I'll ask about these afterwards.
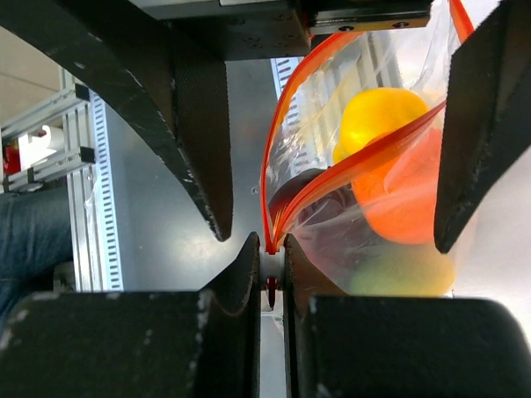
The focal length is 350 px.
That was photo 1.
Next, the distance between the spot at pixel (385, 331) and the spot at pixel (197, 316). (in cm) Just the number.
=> 1.8
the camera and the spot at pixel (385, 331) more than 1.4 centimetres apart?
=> Yes.
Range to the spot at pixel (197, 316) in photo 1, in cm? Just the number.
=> 3.4
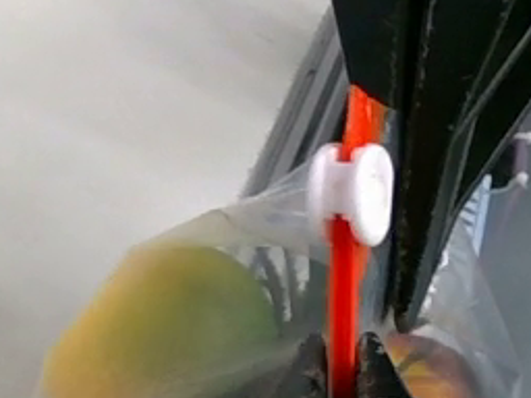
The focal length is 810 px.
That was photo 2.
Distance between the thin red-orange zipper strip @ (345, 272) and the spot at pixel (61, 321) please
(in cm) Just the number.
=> 28.3
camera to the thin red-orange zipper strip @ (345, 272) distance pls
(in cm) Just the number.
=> 13.6
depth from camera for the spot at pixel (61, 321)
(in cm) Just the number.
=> 39.4
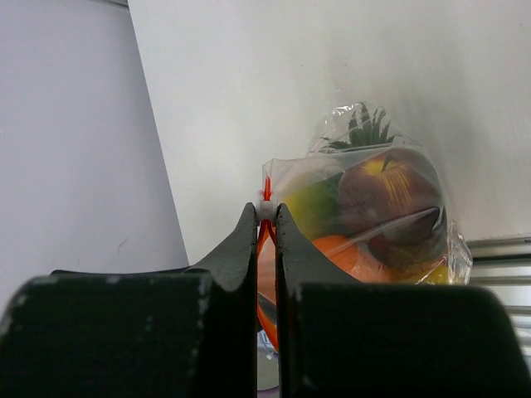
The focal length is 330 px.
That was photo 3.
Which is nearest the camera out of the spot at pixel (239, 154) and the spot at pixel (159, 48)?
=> spot at pixel (239, 154)
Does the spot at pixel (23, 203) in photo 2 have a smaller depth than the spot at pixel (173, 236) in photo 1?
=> Yes.
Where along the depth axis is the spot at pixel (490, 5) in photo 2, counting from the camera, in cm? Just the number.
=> 13.0
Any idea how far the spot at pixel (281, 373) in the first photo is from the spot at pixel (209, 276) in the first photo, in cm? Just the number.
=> 46.2
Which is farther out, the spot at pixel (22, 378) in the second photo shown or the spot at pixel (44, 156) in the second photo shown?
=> spot at pixel (44, 156) in the second photo shown
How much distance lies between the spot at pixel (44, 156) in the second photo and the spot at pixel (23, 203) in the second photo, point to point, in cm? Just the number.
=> 3.3
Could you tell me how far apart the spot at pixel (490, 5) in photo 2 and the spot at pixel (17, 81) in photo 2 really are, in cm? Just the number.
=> 37.8
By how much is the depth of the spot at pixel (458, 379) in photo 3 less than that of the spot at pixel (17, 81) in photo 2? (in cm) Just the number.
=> 43.6
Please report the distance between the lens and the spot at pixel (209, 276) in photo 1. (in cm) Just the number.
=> 51.5
